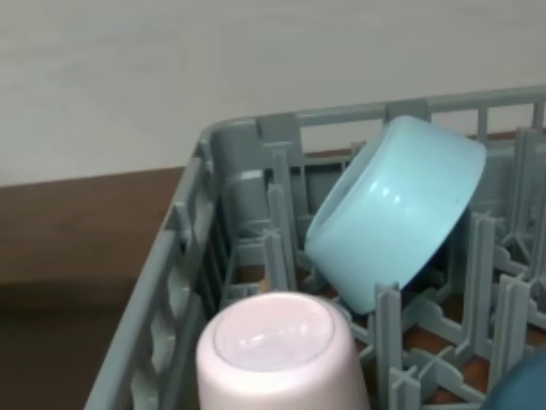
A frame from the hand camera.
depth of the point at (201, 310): 319 mm
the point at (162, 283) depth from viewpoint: 273 mm
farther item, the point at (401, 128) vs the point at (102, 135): The point at (102, 135)
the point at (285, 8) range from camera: 558 mm
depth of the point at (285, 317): 212 mm
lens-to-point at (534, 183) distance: 423 mm
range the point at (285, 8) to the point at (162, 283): 366 mm
